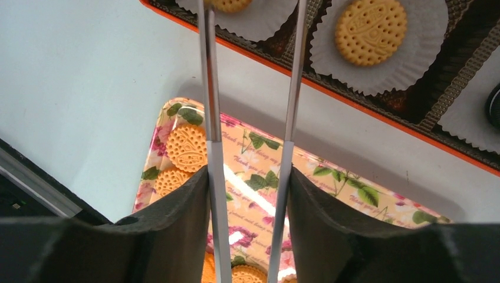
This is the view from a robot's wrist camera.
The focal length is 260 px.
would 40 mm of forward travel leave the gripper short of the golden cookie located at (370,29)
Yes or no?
yes

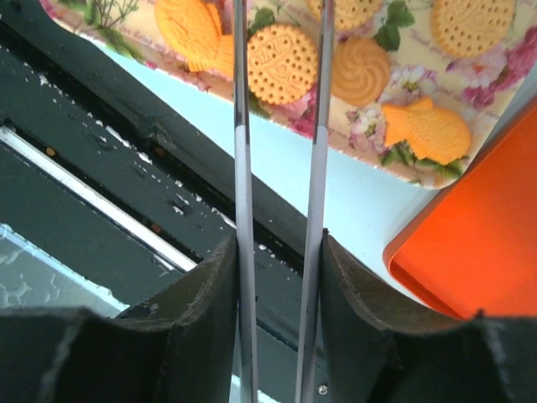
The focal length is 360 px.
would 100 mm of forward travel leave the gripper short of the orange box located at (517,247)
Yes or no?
no

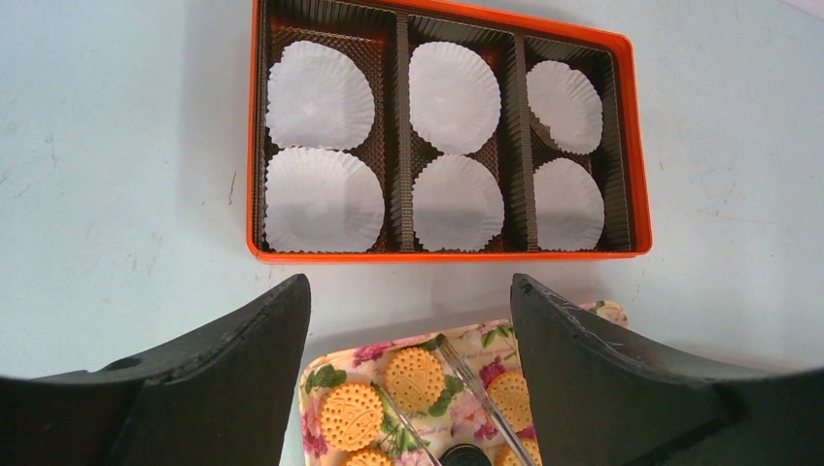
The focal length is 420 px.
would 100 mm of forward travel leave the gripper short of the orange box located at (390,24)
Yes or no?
yes

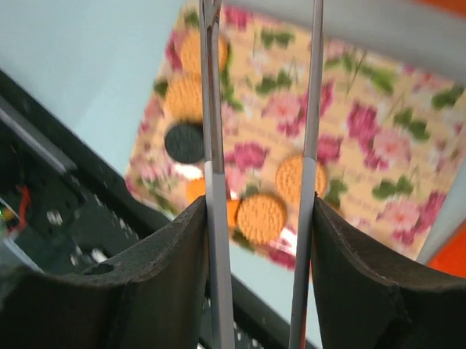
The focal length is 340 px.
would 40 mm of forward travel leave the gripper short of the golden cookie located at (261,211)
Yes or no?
yes

